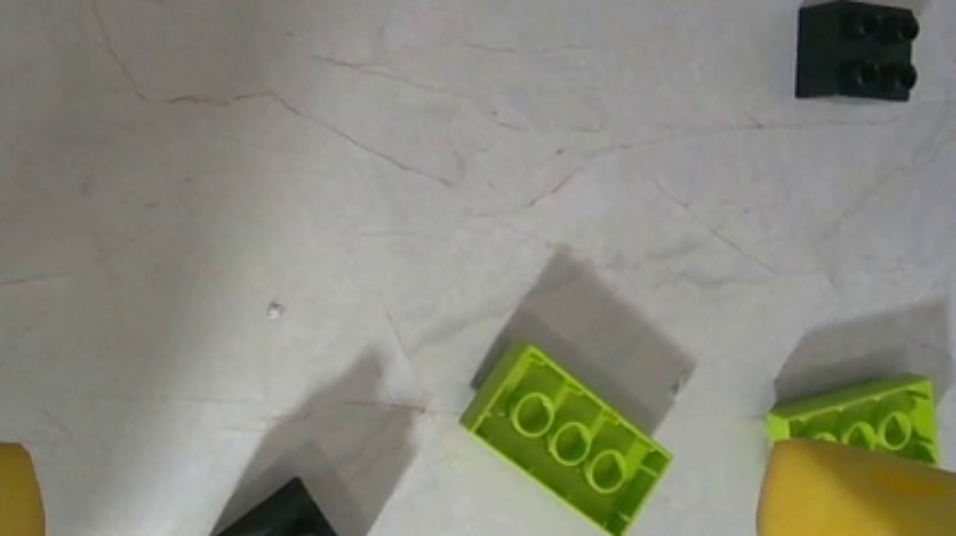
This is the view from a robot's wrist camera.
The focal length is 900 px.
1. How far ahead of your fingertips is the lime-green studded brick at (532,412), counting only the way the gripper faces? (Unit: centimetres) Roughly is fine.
14 centimetres forward.
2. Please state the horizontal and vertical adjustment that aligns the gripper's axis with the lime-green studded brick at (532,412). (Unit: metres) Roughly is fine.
It's 0.04 metres to the right and 0.11 metres down in the gripper's frame.
